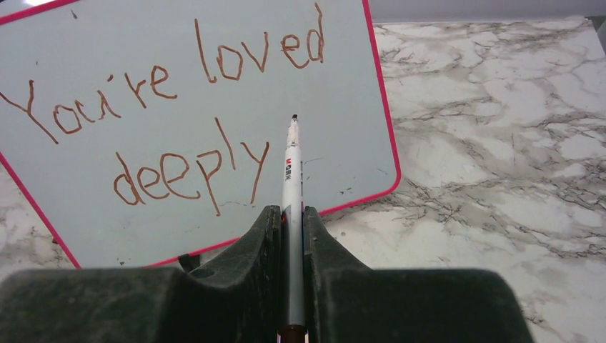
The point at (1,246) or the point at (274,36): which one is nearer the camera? The nearer one is the point at (274,36).
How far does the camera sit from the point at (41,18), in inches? I'd estimate 11.3 inches.
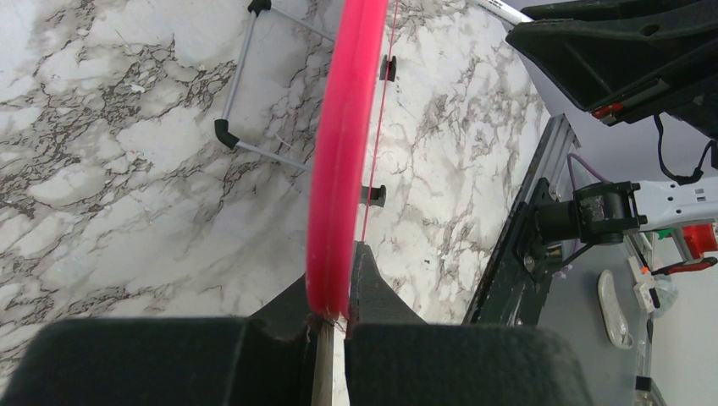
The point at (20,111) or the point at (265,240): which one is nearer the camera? The nearer one is the point at (20,111).
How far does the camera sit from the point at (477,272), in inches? I'd estimate 19.3 inches.
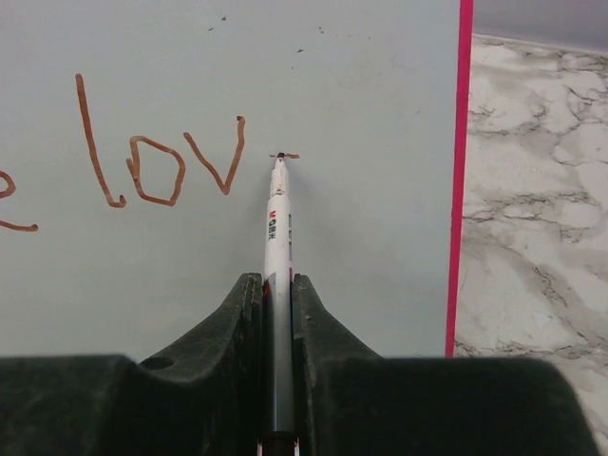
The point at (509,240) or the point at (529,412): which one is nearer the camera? The nearer one is the point at (529,412).
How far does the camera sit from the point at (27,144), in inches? I'd estimate 7.0 inches.
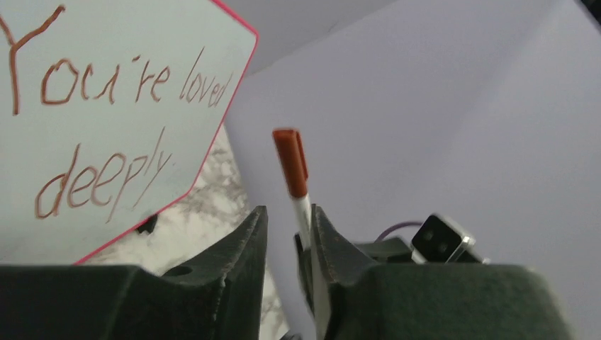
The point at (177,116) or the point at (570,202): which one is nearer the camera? The nearer one is the point at (177,116).
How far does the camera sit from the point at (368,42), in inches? I'd estimate 34.0 inches.
